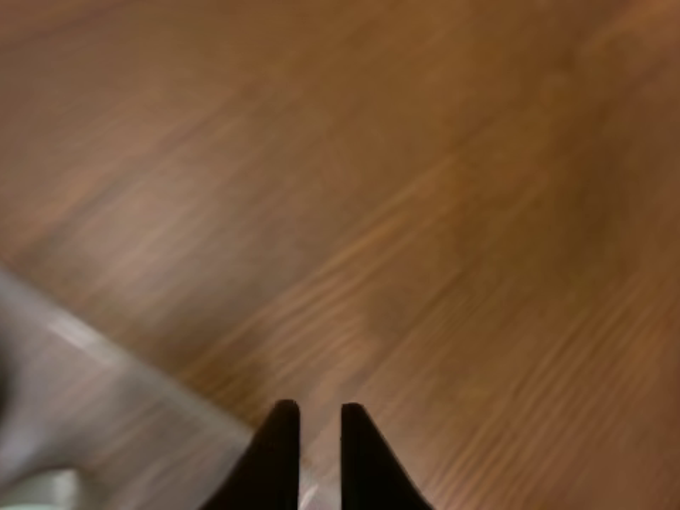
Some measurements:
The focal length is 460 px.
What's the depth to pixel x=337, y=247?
~30.6 cm
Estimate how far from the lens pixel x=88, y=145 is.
~26.1 cm
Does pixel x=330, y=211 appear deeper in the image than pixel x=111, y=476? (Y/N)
Y
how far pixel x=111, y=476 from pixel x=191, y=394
~6.1 cm
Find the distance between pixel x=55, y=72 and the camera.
~25.9 cm
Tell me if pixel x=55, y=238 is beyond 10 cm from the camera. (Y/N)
Y
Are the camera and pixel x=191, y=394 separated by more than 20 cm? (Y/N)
Y
